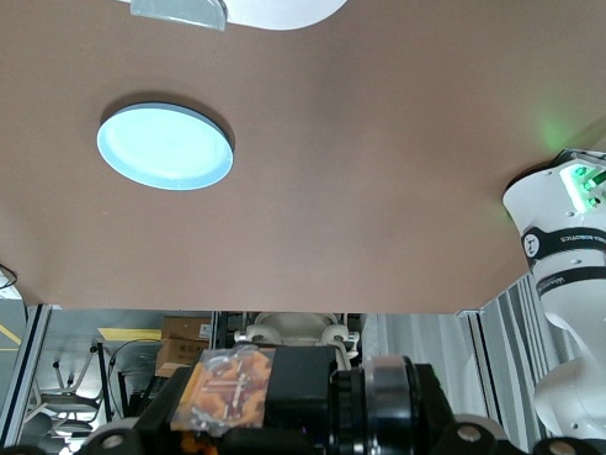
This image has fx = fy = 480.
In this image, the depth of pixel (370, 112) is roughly 25.3 inches.
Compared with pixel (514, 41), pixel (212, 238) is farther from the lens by 16.2 inches.
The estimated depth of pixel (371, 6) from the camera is 19.7 inches.
